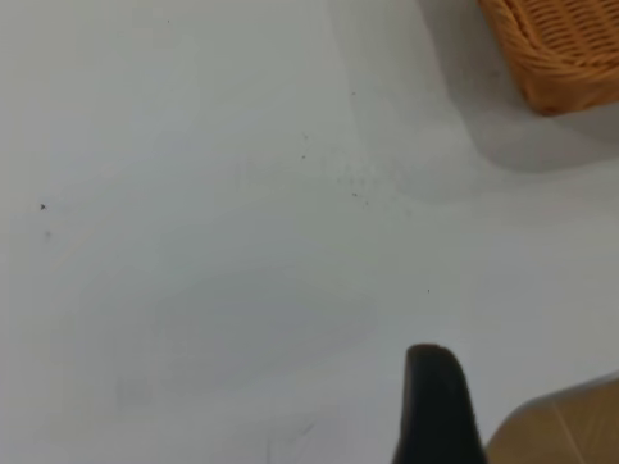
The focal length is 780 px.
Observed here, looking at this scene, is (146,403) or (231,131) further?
(231,131)

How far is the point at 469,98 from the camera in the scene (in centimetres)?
50.7

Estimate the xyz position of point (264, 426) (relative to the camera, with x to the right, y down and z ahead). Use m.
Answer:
(-0.024, 0.104, 0.421)

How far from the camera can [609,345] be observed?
0.435 metres

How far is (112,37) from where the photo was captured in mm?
535

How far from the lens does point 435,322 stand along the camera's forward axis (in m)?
0.443

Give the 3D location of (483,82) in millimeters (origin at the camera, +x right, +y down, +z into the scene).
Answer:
(113, -97, 512)

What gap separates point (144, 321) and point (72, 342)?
0.135ft

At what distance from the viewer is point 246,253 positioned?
1.521 feet

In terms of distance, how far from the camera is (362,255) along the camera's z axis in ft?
1.512

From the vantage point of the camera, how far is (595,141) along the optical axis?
489 millimetres

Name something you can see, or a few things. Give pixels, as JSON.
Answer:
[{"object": "basket", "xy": [577, 46]}]

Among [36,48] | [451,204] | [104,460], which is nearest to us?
[104,460]

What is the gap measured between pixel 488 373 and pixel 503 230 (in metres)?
0.088

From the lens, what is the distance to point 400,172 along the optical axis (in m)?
0.484

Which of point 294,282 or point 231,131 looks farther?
point 231,131

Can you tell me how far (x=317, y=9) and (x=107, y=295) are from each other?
24.3cm

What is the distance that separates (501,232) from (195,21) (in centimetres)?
25.2
